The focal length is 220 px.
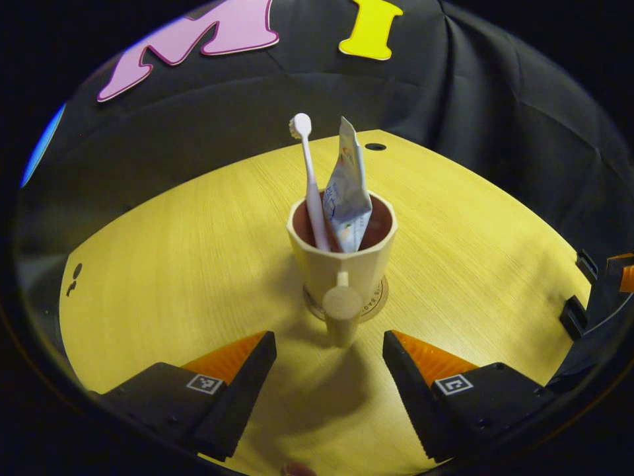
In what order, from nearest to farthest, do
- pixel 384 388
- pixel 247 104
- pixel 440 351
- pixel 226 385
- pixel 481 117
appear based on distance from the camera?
pixel 226 385 → pixel 440 351 → pixel 384 388 → pixel 247 104 → pixel 481 117

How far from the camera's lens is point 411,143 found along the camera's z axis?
48.4cm

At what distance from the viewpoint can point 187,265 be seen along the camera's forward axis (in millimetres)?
245

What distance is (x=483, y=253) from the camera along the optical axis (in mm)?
219

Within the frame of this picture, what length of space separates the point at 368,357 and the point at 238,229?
0.243 m

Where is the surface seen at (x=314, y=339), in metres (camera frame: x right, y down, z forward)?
(-0.004, 0.106, 0.174)

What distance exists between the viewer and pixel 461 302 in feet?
0.589

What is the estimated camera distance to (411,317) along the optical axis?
0.179 meters

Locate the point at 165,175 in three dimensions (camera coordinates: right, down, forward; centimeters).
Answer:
(-34.1, -15.9, 36.4)

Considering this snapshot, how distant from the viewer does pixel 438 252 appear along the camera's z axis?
0.230 m

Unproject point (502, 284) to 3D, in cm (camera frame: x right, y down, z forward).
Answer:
(23.1, 6.5, 18.2)

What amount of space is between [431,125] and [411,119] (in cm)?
8.2

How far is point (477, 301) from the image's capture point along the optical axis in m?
0.176

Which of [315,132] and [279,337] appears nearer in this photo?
[279,337]

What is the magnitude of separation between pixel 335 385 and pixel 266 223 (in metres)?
0.241

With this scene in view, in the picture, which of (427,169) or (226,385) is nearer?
(226,385)

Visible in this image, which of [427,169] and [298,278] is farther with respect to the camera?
[427,169]

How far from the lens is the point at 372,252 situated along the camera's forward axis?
0.401 ft

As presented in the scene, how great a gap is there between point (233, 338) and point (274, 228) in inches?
6.58

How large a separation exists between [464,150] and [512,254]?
1.685 ft

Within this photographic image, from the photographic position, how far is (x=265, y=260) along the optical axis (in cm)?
24.6

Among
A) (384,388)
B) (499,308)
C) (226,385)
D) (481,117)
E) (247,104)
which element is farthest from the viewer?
(481,117)

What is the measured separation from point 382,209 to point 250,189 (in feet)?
0.901
